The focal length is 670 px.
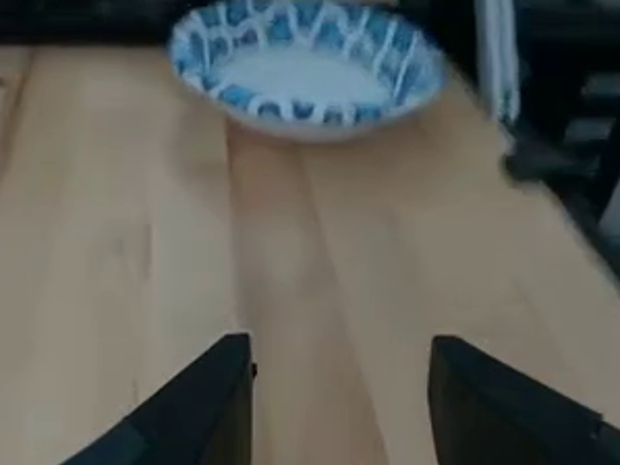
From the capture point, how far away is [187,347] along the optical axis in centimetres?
29.1

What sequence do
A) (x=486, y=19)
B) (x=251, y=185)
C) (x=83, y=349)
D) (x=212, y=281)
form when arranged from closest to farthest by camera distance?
1. (x=83, y=349)
2. (x=212, y=281)
3. (x=251, y=185)
4. (x=486, y=19)

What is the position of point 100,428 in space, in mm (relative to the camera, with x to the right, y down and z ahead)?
(-81, 76, 255)

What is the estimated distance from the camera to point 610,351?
313 millimetres

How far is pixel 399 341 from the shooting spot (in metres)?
0.306

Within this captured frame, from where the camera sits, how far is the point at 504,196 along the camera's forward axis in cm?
40.5

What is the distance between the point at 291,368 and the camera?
0.287m

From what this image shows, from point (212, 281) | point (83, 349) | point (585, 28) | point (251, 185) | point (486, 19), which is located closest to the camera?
point (83, 349)

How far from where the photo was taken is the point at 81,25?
0.503 m

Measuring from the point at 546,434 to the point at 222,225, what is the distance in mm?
297

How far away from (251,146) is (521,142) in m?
0.178

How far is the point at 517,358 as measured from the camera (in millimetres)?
305

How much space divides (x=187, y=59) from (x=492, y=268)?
0.224 metres

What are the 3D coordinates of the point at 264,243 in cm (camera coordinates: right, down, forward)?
(-2.4, 0.6, 35.0)

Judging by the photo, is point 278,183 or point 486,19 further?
point 486,19

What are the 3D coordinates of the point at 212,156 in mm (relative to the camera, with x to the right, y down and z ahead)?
(-60, -46, 408)

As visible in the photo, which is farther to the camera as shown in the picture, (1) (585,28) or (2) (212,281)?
(1) (585,28)

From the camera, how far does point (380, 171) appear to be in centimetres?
41.3

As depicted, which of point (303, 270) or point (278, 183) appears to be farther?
point (278, 183)

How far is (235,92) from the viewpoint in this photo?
0.389 meters

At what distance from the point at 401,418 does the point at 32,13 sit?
411 mm

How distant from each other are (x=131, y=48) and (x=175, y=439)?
0.485m

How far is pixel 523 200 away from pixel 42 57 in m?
0.351
